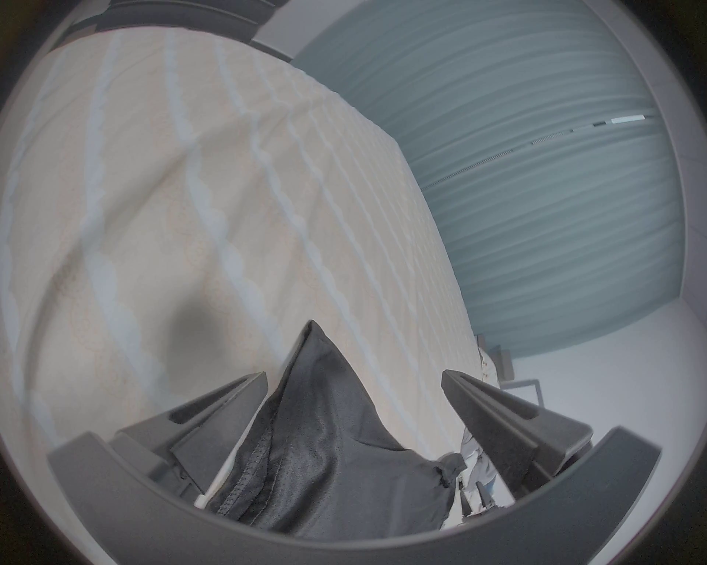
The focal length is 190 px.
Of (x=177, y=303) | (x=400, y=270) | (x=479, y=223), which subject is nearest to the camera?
(x=177, y=303)

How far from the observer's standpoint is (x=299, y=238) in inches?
6.71

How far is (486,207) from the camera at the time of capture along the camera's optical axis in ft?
3.413

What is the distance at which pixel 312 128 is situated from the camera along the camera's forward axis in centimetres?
24.2

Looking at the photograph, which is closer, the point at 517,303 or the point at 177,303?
the point at 177,303

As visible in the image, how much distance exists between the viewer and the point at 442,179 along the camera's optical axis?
1.083 m

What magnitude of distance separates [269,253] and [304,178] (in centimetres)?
11.3

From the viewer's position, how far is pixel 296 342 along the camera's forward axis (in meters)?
0.140

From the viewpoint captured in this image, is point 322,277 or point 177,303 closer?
point 177,303

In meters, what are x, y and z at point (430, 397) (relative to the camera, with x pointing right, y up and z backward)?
(0.149, -0.217, -0.312)

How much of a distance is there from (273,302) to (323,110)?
381mm

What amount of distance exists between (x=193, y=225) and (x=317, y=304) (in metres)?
0.114

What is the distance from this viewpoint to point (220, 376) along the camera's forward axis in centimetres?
9.1

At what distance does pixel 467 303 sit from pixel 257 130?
5.448 ft

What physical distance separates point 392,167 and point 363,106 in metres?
0.982

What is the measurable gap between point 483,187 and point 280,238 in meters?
1.359

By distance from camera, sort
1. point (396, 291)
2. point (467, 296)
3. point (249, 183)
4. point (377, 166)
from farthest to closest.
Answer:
point (467, 296) > point (377, 166) > point (396, 291) > point (249, 183)

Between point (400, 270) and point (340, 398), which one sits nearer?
point (340, 398)

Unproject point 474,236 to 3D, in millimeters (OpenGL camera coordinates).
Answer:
(844, 320, -1162)

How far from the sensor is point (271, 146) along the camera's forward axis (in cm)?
16.8

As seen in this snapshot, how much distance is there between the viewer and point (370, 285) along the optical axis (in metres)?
0.244

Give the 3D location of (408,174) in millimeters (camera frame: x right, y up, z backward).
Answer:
(246, 471, -750)

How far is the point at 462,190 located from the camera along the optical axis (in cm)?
106.2
